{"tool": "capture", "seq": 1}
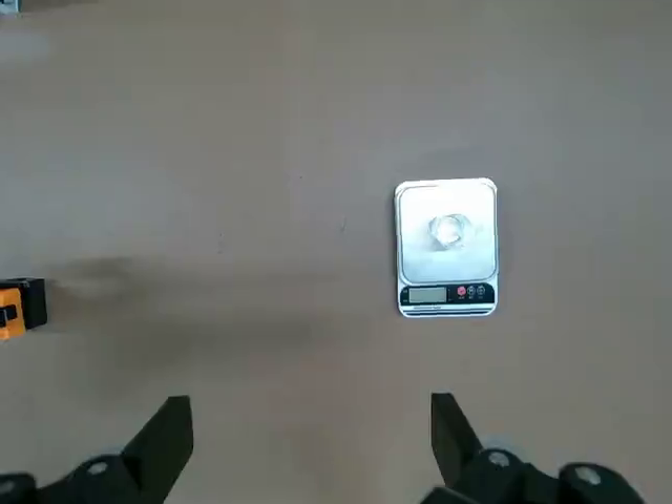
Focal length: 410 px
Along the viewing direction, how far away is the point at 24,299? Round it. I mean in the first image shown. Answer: Around 64 centimeters.
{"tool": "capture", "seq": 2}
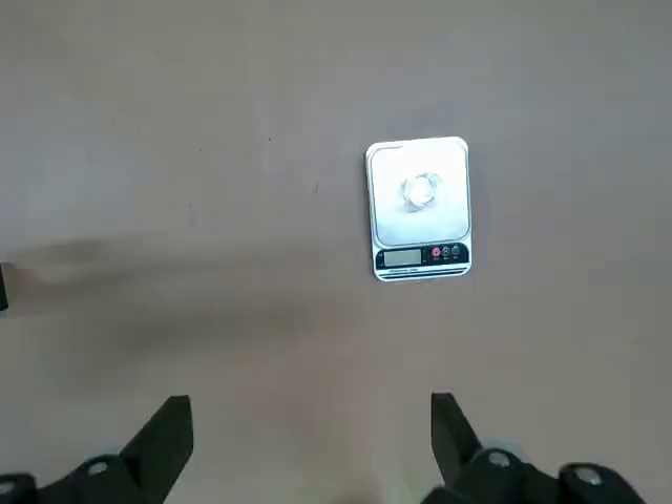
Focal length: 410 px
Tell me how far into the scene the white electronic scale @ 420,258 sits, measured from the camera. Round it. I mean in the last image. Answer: I'd say 61 centimeters.
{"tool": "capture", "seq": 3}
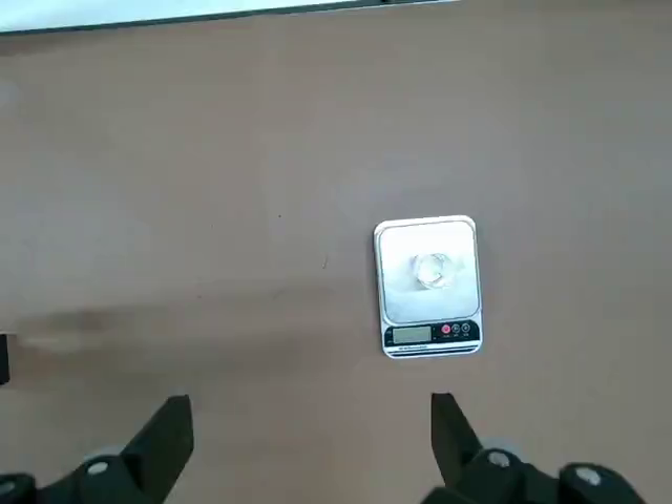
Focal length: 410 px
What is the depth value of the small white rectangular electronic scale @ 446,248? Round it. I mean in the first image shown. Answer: The depth is 59 centimeters.
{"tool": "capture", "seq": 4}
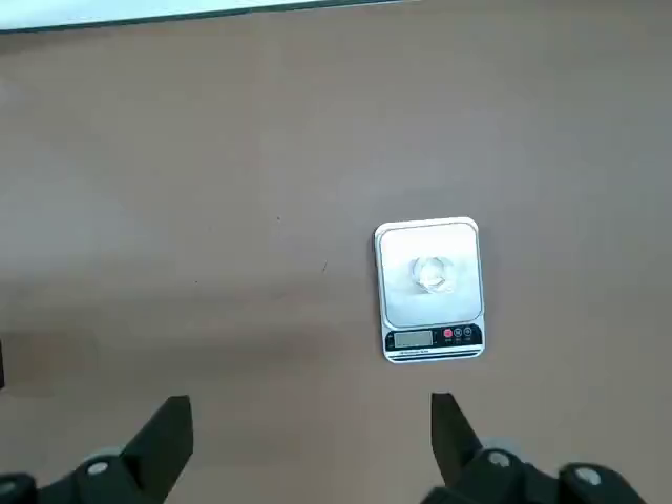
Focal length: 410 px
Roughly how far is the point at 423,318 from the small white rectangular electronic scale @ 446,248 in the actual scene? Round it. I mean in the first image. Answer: roughly 12 centimeters
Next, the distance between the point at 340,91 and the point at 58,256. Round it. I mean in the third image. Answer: About 50 centimeters apart.
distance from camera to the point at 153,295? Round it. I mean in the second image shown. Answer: About 64 centimeters.
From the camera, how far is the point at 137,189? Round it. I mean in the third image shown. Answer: The point at 137,189 sits about 61 centimeters away.
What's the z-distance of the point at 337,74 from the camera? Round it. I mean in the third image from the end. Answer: 58 centimeters or so.
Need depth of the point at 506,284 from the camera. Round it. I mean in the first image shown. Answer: Around 62 centimeters.
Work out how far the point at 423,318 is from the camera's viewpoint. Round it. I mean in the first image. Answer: Close to 63 centimeters.
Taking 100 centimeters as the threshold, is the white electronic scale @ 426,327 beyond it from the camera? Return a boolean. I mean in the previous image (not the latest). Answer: false
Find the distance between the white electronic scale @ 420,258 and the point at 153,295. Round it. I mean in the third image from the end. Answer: I'd say 42 centimeters.
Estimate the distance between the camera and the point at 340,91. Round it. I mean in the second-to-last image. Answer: Close to 60 centimeters.
